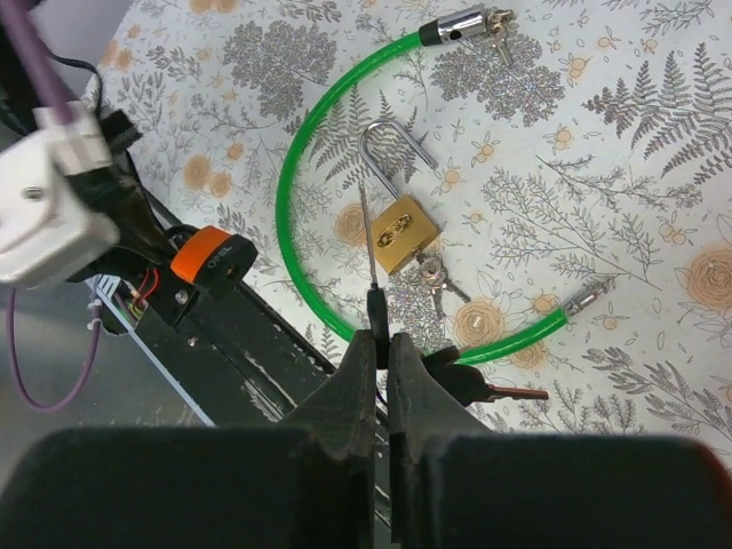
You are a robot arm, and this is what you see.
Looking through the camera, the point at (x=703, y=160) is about 33.8 centimeters away.
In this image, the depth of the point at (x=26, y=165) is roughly 19.0 centimeters.
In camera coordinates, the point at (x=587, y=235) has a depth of 36.6 centimeters.
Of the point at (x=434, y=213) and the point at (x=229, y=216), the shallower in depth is the point at (x=434, y=213).
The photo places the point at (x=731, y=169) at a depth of 32.9 centimeters.
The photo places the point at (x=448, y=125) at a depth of 42.9 centimeters.
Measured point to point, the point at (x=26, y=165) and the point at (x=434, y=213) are 29.9 centimeters apart.
